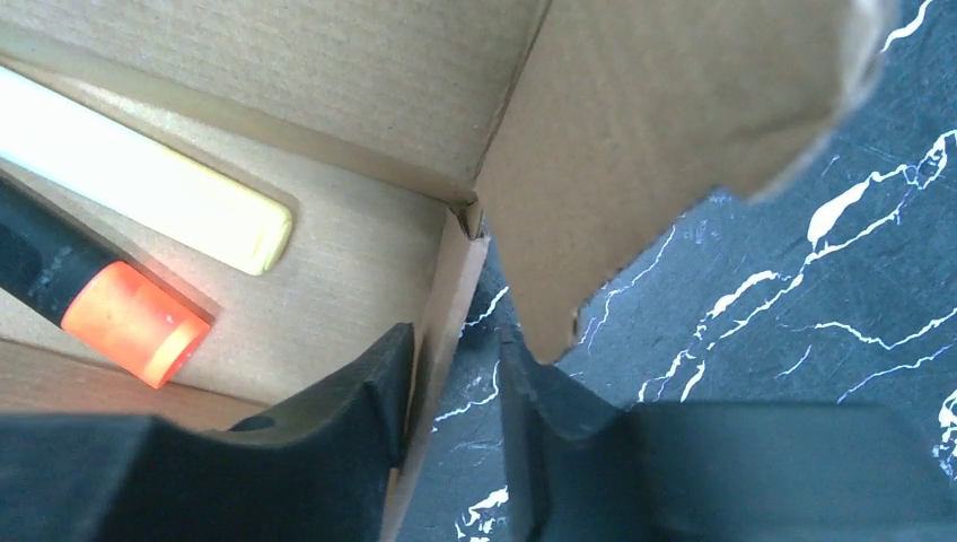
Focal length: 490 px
1. If the image were cropped to keep only x < width / 2, would the orange cap near (124,316) be cut out?
(A) no
(B) yes
A
2. If the picture were flipped upside down, would the orange-capped black marker near (64,273) be above the yellow highlighter near (61,140)?
(A) yes
(B) no
A
3. Which side of the image centre has room free of the orange-capped black marker near (64,273), right or left?
(A) left
(B) right
B
4. Is the pixel column number of the orange-capped black marker near (64,273) lower than that of the image's centre column?
(A) yes
(B) no
A
